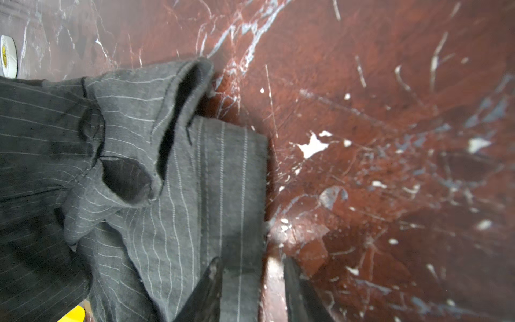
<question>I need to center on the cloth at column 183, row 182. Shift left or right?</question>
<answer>Left.</answer>
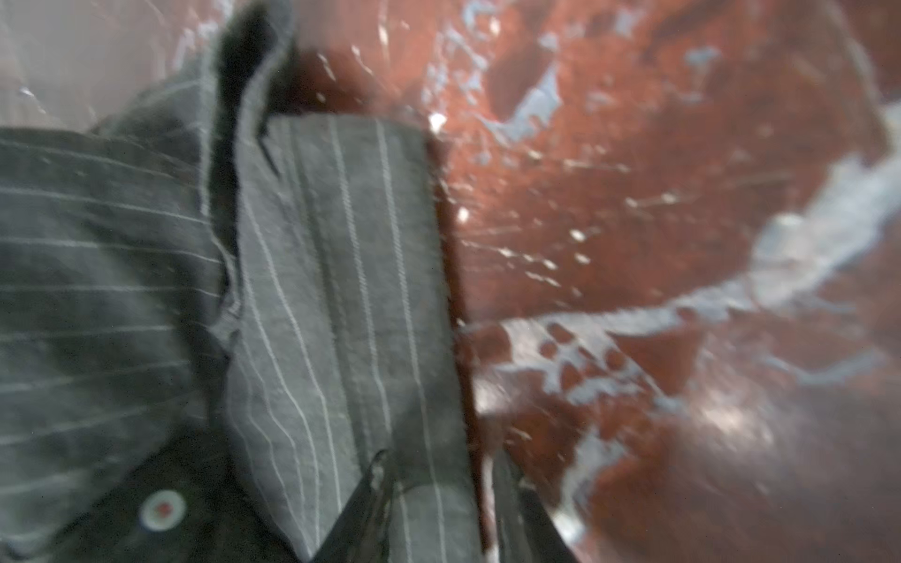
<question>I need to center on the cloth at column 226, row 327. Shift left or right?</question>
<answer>Left.</answer>
